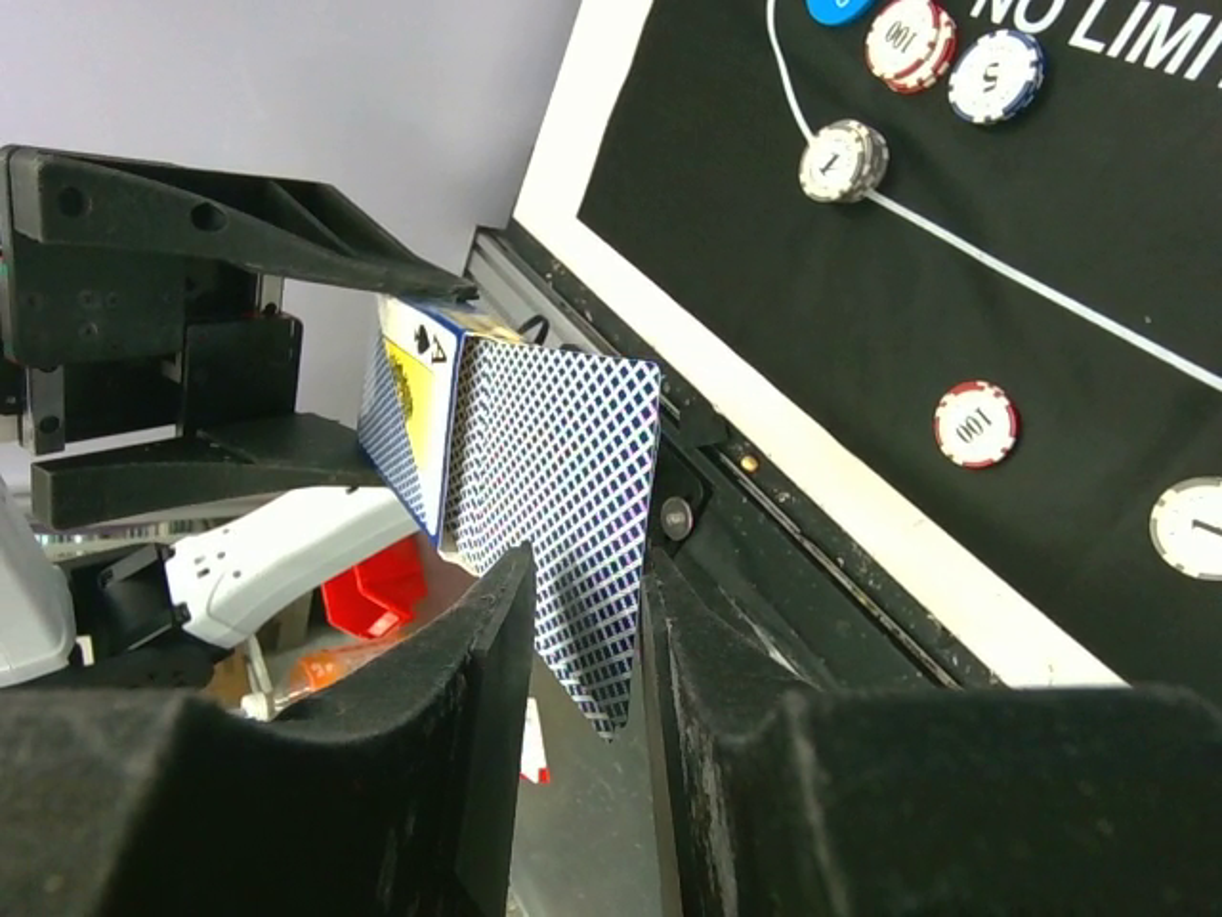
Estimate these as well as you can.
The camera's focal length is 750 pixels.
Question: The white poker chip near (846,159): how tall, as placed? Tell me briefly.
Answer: Its top is 0.025 m up.

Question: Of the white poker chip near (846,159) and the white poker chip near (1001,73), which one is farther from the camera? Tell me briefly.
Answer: It's the white poker chip near (846,159).

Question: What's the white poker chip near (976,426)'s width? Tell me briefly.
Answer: The white poker chip near (976,426): about 0.042 m.

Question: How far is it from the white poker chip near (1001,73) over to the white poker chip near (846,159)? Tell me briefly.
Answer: roughly 0.079 m

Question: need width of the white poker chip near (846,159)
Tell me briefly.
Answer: About 0.042 m across.

